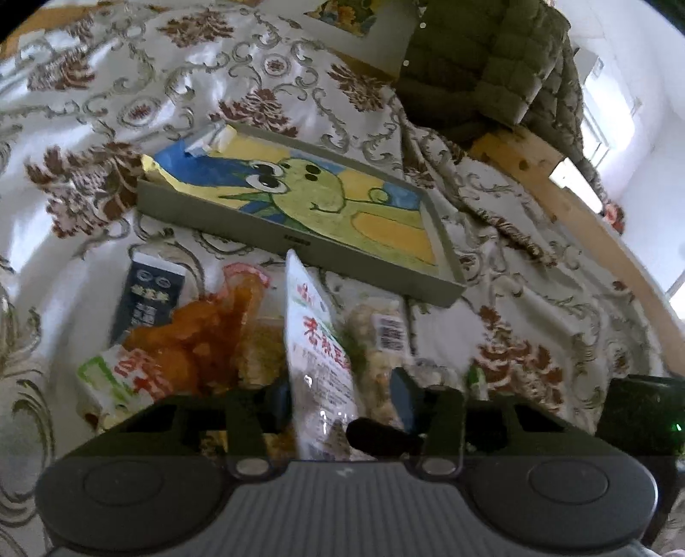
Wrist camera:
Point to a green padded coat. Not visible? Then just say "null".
483,56
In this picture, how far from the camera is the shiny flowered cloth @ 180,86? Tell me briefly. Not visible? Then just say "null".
From the lens, the shiny flowered cloth @ 180,86 is about 14.6in away.
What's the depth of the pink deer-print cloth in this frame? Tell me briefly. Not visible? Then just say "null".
null
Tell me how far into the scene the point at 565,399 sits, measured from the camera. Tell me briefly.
The estimated depth of the point at 565,399 from the camera is 12.9in.
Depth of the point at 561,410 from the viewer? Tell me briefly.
From the viewpoint of this photo, the point at 561,410 is 12.4in away.
